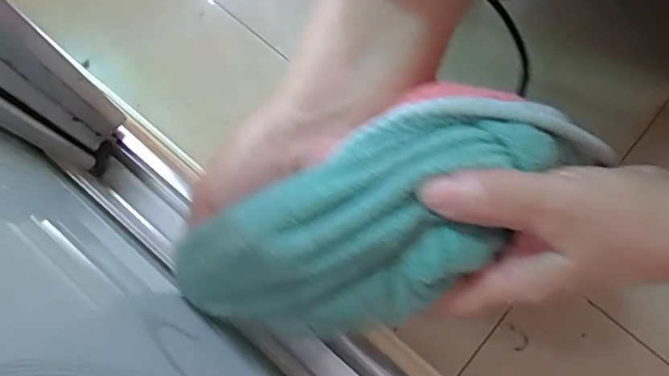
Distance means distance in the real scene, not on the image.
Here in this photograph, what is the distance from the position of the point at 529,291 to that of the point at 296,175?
114mm

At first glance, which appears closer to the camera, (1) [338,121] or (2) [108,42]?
(1) [338,121]

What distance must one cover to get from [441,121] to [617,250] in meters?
0.086

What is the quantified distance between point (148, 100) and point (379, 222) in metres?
0.373

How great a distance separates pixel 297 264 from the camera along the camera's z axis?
0.759ft

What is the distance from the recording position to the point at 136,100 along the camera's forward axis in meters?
0.520

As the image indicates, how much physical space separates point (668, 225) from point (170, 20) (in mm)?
496

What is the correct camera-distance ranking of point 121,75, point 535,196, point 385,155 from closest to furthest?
point 535,196, point 385,155, point 121,75

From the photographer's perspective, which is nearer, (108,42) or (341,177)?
(341,177)

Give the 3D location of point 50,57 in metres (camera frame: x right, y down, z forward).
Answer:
(-0.156, -0.072, 0.293)

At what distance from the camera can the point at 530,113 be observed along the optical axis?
9.18 inches

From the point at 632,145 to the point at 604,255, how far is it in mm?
359

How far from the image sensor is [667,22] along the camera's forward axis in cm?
54.9

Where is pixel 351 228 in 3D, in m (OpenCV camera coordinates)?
(0.007, 0.017, 0.225)

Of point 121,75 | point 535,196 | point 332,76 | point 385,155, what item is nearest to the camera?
point 535,196

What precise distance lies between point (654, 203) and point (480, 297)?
0.081 m

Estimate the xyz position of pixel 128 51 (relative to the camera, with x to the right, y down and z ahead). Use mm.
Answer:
(-208, -137, 538)

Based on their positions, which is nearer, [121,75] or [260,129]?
[260,129]

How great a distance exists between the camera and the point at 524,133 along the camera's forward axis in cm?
23.0

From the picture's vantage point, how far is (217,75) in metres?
0.534

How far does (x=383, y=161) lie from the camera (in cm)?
22.6

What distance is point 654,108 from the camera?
1.716 feet

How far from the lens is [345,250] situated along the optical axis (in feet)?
0.743
